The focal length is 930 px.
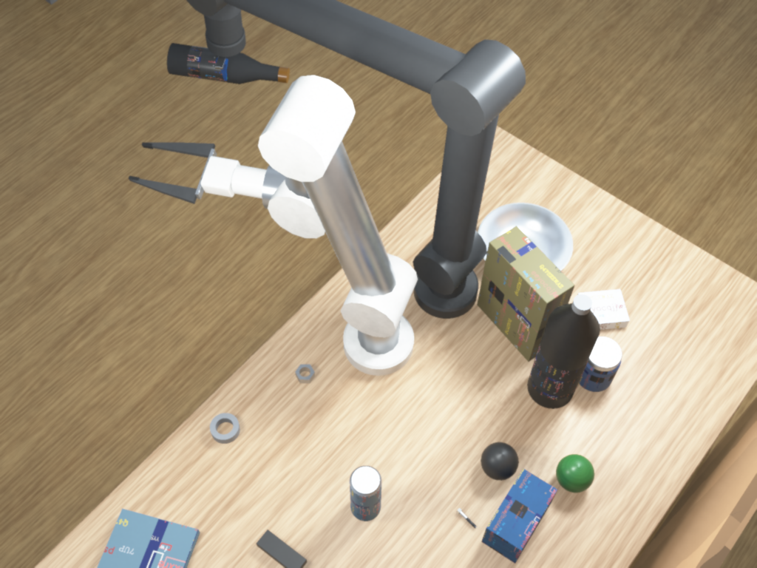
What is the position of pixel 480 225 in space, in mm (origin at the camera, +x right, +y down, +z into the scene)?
(209, -120, 1892)

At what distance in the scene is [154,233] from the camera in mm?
2763

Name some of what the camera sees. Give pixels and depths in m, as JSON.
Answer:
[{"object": "ball", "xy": [499, 461], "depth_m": 1.601}]

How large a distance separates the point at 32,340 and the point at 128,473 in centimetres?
50.1

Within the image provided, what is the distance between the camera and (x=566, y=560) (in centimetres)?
157.5

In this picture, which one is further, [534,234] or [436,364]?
[534,234]

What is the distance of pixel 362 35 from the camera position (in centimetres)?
141.9

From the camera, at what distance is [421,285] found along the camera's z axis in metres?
1.825

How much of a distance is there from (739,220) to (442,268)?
1499mm

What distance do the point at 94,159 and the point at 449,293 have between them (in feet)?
5.287

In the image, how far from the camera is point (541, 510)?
60.72 inches

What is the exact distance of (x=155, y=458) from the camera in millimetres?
1665

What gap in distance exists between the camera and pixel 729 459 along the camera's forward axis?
161.5cm

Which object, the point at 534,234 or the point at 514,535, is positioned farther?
the point at 534,234

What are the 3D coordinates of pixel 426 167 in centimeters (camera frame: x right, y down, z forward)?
(15.0, -36.5, 290.8)

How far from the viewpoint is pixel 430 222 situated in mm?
1951

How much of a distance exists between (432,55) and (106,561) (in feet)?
3.213

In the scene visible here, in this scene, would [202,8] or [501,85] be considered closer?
[501,85]
